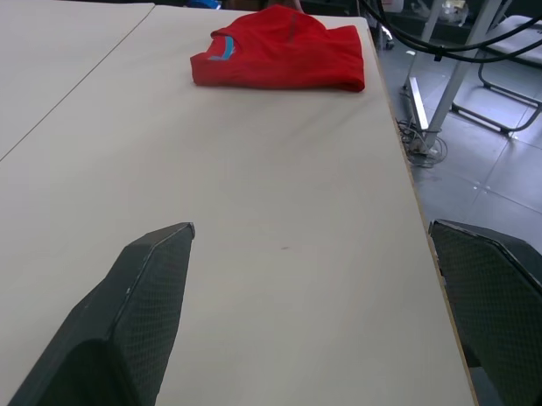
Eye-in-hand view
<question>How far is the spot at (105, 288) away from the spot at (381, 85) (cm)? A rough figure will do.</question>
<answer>They're about 41 cm apart.</answer>
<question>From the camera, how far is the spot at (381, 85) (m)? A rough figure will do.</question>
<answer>It's 0.41 m away.</answer>
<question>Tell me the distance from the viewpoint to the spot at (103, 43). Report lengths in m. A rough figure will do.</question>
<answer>About 0.47 m from the camera.</answer>
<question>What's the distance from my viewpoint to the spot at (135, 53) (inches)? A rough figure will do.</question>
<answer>18 in, roughly.</answer>
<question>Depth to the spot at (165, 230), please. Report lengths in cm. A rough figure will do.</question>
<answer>Looks like 9 cm.</answer>
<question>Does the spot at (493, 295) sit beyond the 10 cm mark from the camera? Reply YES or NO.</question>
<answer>NO</answer>
